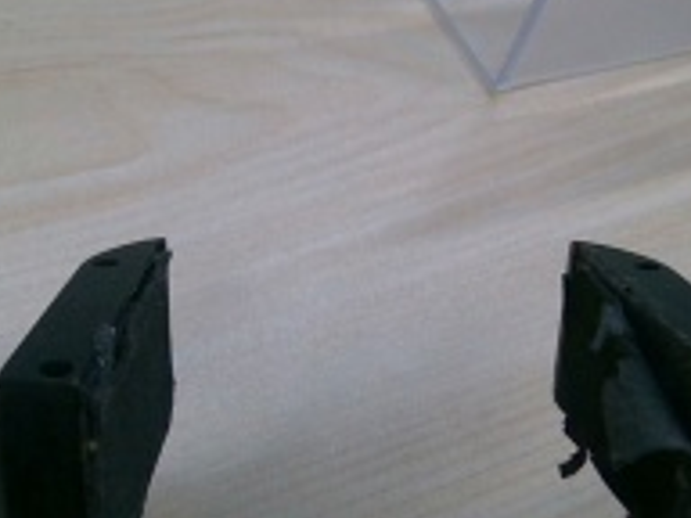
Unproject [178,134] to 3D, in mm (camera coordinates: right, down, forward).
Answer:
(-35, -26, 161)

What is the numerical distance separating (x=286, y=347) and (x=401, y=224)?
3.7cm

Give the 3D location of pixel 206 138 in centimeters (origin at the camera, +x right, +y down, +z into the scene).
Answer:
(-2.9, -2.5, 16.2)

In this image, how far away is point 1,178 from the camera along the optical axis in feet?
0.485

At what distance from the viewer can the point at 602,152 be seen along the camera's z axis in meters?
0.180

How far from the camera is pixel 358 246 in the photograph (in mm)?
154

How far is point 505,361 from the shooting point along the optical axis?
0.146m

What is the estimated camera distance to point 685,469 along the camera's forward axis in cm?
7.6

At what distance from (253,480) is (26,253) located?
2.31 inches

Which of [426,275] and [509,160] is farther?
[509,160]

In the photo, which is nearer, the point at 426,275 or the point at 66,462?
the point at 66,462

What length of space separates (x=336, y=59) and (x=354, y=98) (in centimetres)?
1.3

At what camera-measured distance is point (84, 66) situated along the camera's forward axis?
167 mm

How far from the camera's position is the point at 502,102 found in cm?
18.3

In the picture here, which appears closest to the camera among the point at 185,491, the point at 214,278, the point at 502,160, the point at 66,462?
the point at 66,462

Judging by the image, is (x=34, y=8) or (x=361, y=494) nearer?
(x=361, y=494)

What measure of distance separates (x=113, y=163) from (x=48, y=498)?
9.6cm

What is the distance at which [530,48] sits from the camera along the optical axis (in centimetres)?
17.2

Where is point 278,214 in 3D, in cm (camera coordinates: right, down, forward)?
(-1.3, -0.9, 15.5)

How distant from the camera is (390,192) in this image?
16.3 cm

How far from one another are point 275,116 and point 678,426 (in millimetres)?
112

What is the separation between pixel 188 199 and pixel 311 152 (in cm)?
2.9

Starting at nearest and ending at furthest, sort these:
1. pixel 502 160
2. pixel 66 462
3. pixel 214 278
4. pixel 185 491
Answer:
pixel 66 462
pixel 185 491
pixel 214 278
pixel 502 160
